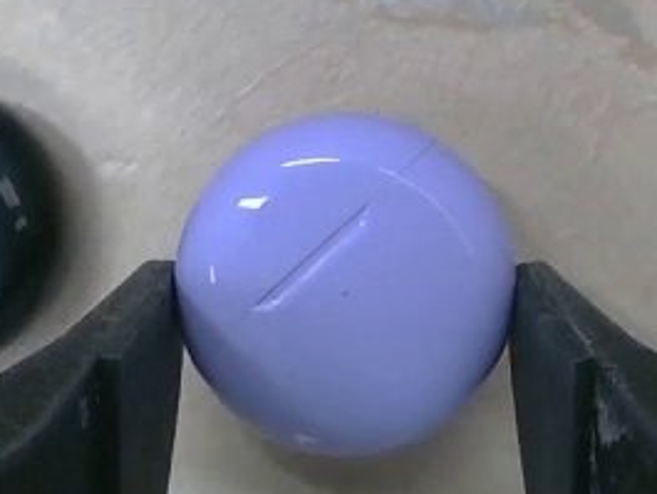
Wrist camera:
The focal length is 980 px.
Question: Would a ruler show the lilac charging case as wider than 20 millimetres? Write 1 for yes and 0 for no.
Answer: 1

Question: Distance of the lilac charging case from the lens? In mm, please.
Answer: 131

